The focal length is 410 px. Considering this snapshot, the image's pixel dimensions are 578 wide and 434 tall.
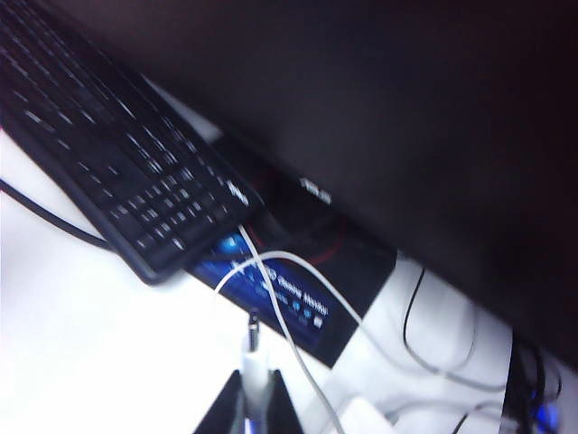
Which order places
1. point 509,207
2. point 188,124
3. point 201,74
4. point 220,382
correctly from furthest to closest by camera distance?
point 188,124, point 220,382, point 201,74, point 509,207

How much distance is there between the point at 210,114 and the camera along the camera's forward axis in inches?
13.67

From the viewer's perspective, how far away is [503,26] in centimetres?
18.8

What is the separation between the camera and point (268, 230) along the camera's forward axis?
0.464 m

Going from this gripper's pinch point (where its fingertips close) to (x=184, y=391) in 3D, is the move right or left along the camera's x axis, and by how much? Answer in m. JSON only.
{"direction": "left", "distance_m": 0.091}

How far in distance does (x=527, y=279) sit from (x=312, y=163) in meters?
0.183

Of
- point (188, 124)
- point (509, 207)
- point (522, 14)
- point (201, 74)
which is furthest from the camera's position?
point (188, 124)

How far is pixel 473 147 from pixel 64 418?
1.227 ft

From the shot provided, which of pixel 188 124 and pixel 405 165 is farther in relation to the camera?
pixel 188 124

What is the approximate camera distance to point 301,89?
0.905 feet

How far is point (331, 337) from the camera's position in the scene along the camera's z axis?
1.433 feet

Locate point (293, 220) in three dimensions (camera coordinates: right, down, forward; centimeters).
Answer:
(-0.1, 0.5, 46.4)

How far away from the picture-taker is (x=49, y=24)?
1.566 feet

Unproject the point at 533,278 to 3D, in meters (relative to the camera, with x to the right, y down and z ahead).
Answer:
(0.174, 0.045, 0.301)

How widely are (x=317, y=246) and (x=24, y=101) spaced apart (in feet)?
1.129

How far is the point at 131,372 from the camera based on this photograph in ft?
1.219

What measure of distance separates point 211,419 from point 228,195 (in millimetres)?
370

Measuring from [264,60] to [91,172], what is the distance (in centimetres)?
23.5

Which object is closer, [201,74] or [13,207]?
[201,74]

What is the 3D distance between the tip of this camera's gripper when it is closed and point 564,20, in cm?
19.0

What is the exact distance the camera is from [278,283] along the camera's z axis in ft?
1.451

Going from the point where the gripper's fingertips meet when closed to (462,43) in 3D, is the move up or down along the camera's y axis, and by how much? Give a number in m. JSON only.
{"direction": "up", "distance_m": 0.121}

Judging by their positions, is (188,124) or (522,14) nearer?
(522,14)

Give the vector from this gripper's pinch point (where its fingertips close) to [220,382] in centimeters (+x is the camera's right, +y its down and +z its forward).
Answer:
(-6.1, 12.1, 29.6)

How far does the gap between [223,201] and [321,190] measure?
13.2cm

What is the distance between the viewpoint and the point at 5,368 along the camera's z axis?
34.2cm

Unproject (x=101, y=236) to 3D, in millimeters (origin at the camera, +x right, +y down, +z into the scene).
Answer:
(-194, 21, 415)
